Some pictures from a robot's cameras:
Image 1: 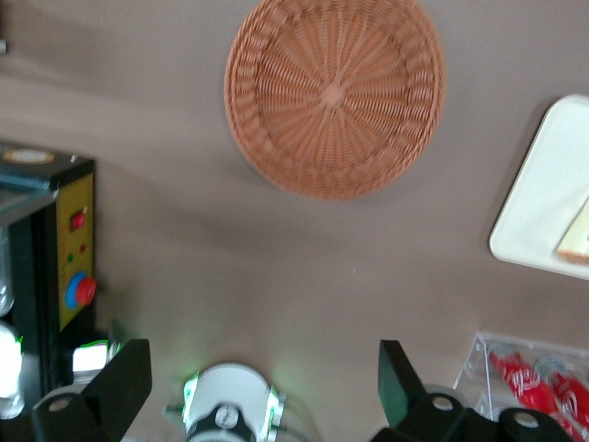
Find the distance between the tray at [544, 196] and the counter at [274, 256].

~44.7 centimeters

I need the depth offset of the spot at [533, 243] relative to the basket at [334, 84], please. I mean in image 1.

~8.8 centimeters

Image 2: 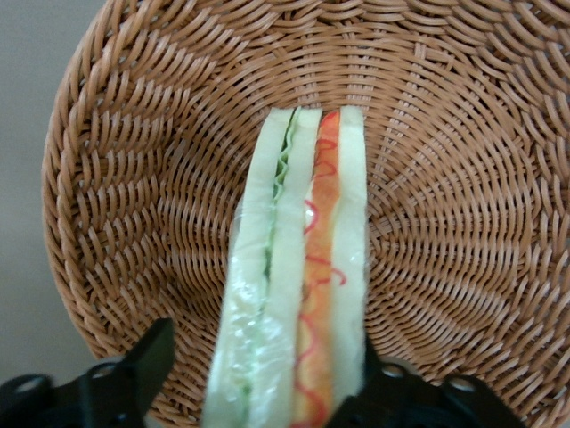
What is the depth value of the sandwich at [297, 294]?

~11.4 centimeters

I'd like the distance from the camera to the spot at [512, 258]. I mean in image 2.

~19.8 centimeters

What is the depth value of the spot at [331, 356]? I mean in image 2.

~10.8 centimeters

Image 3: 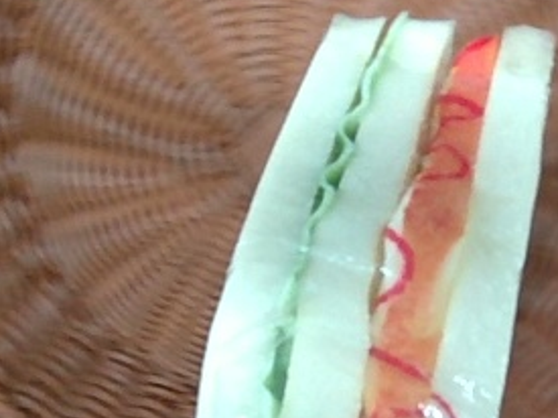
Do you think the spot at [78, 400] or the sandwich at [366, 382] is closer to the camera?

the sandwich at [366, 382]

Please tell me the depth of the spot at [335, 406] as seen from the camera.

~11.0 centimeters

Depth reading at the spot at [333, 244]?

~12.4 centimeters

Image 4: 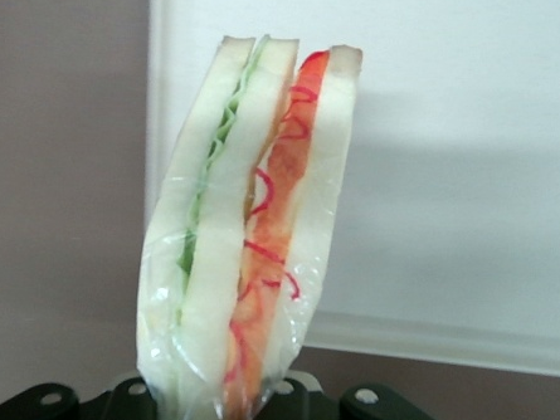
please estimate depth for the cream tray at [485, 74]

~25.4 centimeters

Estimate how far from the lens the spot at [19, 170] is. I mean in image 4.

~28.4 centimeters

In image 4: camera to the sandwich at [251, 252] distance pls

~11.9 centimeters

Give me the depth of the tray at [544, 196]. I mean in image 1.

~61.0 centimeters

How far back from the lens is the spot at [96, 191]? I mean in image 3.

~32.5 centimeters

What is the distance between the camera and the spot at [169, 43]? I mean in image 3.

~30.7 centimeters

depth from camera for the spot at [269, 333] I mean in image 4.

~11.4 centimeters

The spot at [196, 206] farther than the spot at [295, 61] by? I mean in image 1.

~9.5 centimeters

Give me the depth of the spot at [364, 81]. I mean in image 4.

~25.8 centimeters

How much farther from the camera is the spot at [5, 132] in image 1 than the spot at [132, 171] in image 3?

28.3 centimeters

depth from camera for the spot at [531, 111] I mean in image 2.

~17.1 centimeters

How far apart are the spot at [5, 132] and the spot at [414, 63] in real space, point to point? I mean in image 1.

~62.2 centimeters

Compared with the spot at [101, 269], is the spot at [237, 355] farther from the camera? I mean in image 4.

no

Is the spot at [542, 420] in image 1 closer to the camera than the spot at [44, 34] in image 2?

yes

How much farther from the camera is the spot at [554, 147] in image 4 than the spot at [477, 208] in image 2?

7.3 centimeters

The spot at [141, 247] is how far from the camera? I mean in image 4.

~29.7 centimeters

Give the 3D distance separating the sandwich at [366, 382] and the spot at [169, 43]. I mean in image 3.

~21.9 centimeters

